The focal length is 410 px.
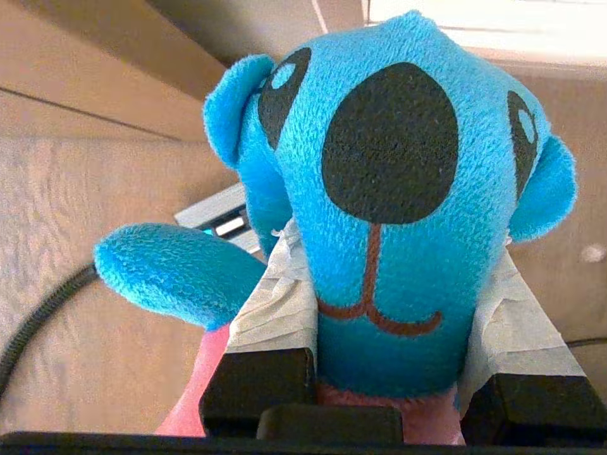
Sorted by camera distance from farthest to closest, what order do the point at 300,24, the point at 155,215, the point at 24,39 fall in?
the point at 155,215 → the point at 300,24 → the point at 24,39

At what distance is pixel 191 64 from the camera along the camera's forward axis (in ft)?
1.07

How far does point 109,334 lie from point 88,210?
0.21 meters

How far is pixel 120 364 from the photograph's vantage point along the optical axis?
0.71m

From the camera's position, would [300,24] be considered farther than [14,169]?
No

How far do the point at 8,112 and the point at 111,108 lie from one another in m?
0.16

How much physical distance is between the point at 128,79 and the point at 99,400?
0.62m

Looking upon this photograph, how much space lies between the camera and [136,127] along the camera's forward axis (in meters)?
0.54

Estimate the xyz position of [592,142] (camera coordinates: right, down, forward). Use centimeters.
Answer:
(41.6, -12.3, 55.0)

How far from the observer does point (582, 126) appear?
551 millimetres

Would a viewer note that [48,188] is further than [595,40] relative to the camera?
Yes

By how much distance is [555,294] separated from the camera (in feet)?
1.88

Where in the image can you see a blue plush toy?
[406, 278]

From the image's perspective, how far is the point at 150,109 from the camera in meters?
0.40

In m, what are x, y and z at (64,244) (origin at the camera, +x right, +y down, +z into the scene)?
(-0.391, 0.029, 0.717)

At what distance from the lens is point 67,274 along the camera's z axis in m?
0.72

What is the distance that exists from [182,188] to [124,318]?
239 mm

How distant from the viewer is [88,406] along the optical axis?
28.76 inches
